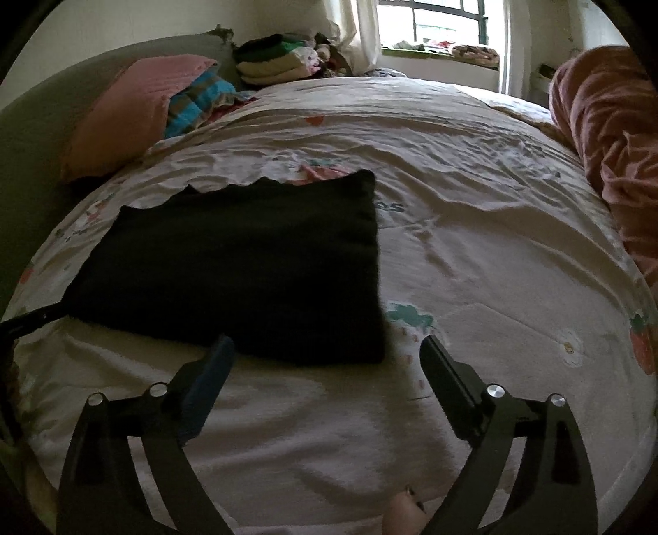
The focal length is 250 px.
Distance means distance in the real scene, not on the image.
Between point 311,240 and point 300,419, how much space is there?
151 mm

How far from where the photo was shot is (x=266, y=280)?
200mm

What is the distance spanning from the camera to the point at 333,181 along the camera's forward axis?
28.7cm

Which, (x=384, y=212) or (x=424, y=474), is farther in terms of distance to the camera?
(x=384, y=212)

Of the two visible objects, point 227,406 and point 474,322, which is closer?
point 227,406

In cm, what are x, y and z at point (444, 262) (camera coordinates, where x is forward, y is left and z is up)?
(20.9, -10.5, 0.7)

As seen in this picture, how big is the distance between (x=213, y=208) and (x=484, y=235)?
0.327 m

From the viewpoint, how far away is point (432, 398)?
0.119 m

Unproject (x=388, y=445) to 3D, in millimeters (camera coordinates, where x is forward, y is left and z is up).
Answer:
(113, -34, -98)

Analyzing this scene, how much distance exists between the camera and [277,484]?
4.02 inches

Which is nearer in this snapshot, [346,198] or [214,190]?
[346,198]

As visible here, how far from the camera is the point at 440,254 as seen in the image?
21.8 cm

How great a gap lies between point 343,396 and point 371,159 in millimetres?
330

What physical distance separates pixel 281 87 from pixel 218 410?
60.93 inches

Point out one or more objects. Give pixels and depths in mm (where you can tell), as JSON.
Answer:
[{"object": "window", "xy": [432, 20]}, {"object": "striped blue cloth", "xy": [197, 107], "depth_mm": 632}, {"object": "cream strawberry-print sheet", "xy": [472, 255], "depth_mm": 208}, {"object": "bunched pink blanket", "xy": [608, 156]}, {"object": "pink pillow", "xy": [136, 110]}]

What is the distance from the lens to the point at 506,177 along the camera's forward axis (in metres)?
0.295

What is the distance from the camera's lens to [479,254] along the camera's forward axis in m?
0.207

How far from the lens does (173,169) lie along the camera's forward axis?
45.8 centimetres
